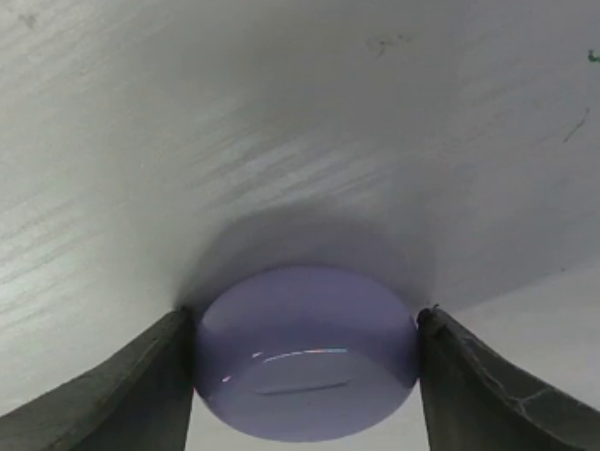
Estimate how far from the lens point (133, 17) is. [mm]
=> 98
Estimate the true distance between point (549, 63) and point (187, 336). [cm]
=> 8.5
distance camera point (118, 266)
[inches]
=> 5.3
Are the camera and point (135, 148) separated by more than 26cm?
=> no
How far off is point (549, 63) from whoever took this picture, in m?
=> 0.106
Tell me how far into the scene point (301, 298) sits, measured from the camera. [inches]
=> 5.1
